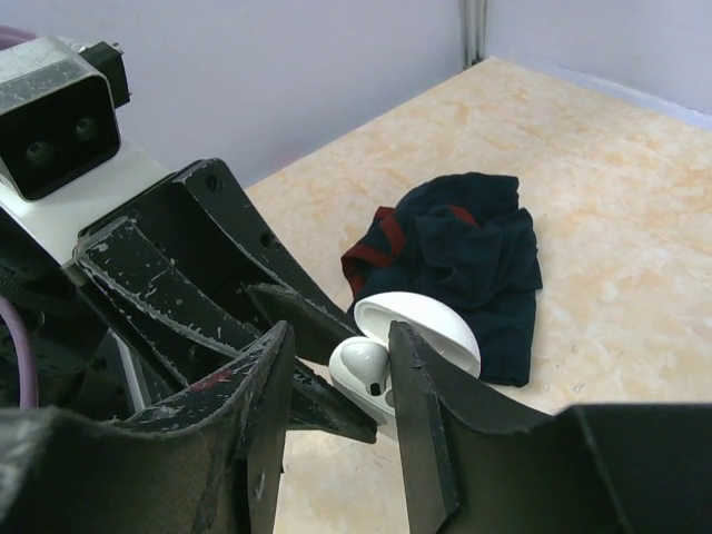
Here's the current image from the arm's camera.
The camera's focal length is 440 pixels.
(1) The white earbud is fixed. To meet it, should the cloth at column 456, row 244 go farther from the camera or closer to the camera? Reply with one of those two words.
Solution: closer
(2) Assuming the cloth at column 456, row 244 stays put, should the white earbud be carried down or up in the picture to reach it?
Solution: up
(3) Which sideways direction should the gripper take to stay clear of the cloth at column 456, row 244?
Solution: left
